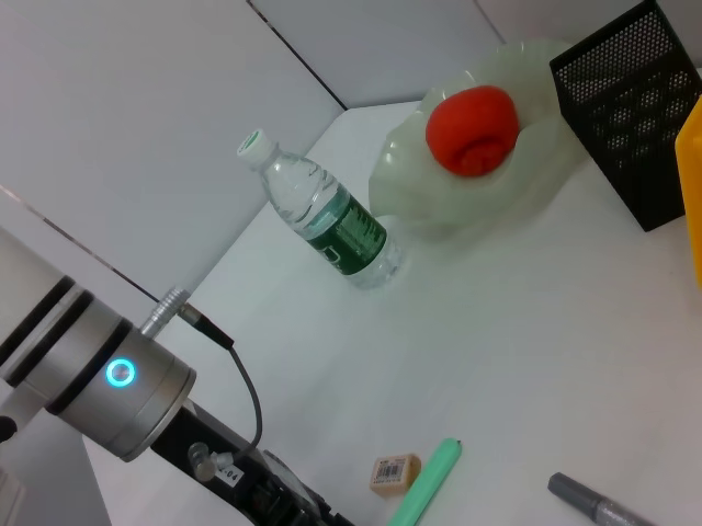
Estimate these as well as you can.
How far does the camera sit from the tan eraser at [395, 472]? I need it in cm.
43.7 cm

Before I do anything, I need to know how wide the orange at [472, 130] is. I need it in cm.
8.5 cm

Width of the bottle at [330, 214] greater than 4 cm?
yes

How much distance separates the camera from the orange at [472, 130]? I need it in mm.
601 mm

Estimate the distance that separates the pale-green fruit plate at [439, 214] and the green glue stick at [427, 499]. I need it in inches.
9.9 in

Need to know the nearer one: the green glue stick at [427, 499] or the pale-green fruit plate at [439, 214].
the green glue stick

